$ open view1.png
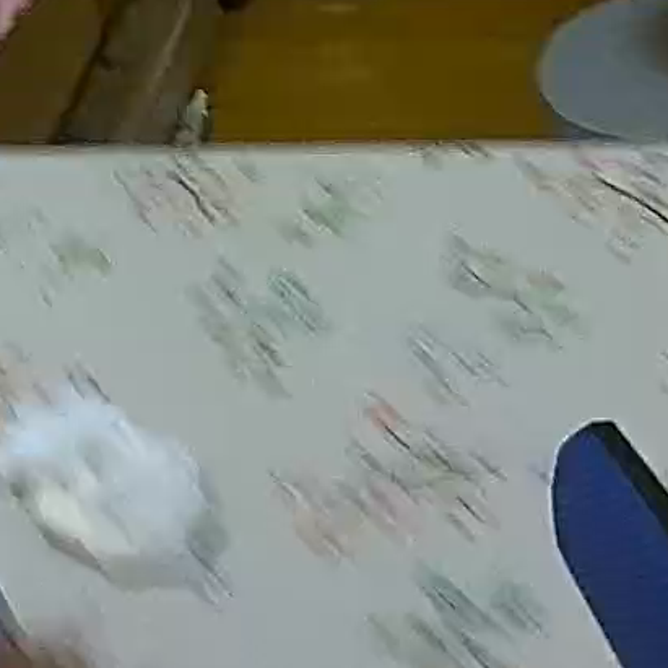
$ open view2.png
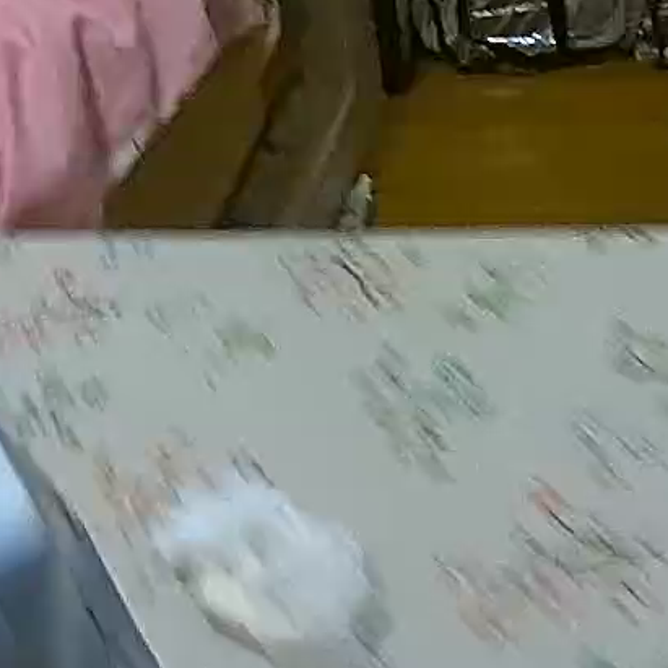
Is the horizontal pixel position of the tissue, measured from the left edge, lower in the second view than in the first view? No
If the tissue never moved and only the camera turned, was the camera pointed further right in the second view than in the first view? No
